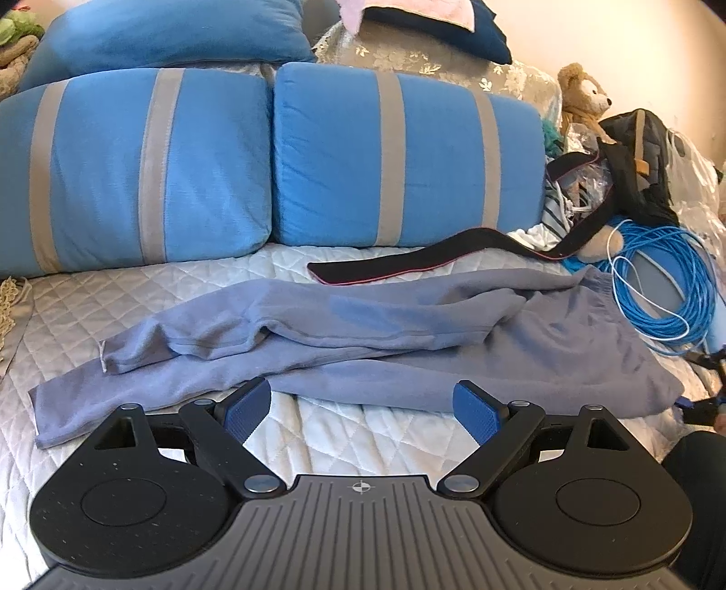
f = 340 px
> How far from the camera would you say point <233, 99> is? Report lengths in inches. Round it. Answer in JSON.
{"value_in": 17}
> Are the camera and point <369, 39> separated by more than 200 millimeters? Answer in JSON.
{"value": true}
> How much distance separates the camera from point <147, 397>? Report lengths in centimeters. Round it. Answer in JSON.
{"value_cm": 26}
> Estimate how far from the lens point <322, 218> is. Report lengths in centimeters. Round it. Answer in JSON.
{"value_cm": 53}
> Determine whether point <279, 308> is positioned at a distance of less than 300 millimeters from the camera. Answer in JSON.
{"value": false}
